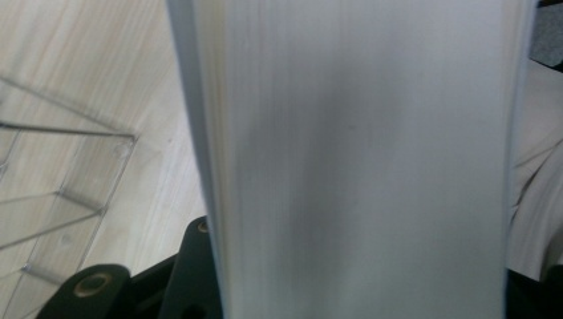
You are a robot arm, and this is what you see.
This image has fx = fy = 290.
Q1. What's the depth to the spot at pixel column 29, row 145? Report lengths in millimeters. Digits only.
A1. 270

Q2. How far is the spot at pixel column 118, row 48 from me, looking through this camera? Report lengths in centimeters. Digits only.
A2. 26.9

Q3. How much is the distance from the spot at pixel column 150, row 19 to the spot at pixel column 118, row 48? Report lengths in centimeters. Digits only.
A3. 4.1

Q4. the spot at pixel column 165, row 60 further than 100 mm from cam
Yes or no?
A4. Yes

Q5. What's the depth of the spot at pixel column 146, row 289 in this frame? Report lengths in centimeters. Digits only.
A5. 6.6

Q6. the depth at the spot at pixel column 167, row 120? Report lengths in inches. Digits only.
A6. 10.8

